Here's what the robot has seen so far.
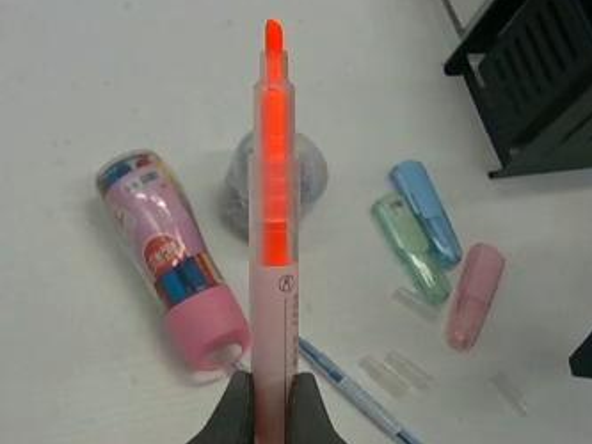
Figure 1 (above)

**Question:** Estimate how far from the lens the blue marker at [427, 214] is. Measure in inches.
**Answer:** roughly 19.8 inches

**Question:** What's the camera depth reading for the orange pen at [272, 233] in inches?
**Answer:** roughly 5.3 inches

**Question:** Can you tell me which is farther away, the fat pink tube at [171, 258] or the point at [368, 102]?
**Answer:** the point at [368, 102]

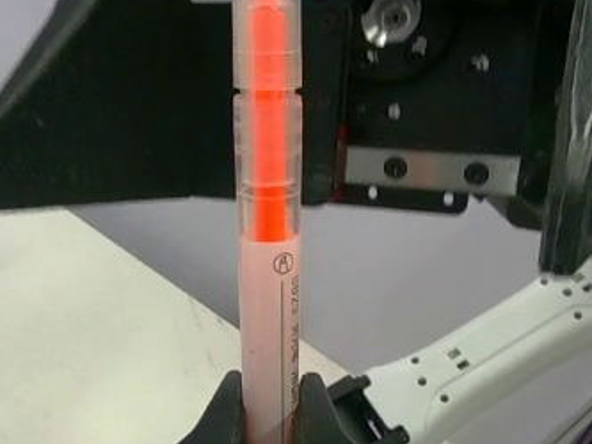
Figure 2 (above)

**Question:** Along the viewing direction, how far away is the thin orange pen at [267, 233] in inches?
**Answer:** roughly 4.3 inches

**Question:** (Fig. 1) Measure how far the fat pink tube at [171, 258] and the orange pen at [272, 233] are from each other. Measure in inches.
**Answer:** roughly 10.6 inches

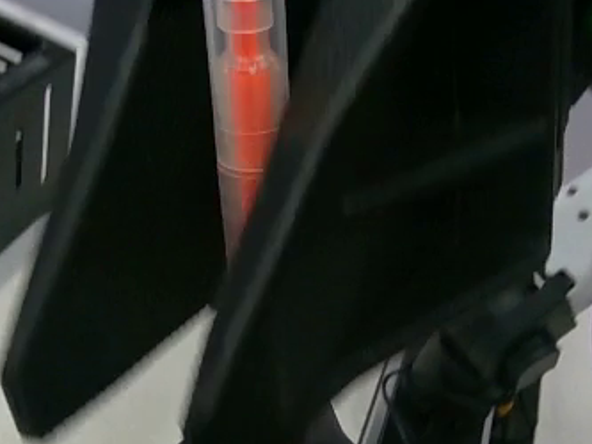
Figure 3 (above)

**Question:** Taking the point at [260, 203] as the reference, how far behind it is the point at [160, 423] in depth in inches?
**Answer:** roughly 13.7 inches

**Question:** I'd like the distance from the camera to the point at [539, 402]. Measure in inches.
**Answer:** roughly 20.9 inches

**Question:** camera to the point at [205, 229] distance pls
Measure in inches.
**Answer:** roughly 4.8 inches

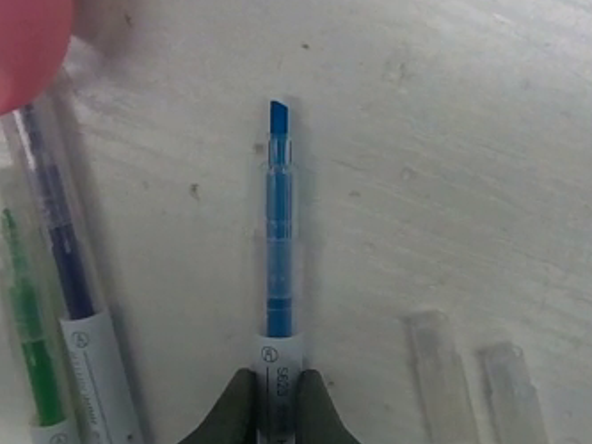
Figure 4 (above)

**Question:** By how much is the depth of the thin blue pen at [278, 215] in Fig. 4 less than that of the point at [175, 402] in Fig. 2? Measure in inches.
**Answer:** 17.8 inches

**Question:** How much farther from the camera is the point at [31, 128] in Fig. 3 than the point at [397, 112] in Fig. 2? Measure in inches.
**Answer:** 11.2 inches

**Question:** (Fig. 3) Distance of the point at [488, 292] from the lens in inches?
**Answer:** roughly 4.6 inches

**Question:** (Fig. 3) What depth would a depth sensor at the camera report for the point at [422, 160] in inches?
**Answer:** roughly 4.0 inches

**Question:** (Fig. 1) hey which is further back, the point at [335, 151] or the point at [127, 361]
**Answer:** the point at [335, 151]

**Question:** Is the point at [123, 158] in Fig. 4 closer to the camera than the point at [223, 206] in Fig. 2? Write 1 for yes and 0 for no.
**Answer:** 1

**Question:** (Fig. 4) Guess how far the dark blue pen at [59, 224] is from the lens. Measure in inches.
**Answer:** roughly 5.4 inches

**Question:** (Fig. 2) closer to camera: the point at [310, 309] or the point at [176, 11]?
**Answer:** the point at [176, 11]

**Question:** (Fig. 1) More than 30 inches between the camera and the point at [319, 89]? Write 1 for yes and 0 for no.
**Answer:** 0

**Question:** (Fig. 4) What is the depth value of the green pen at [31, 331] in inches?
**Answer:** roughly 5.7 inches

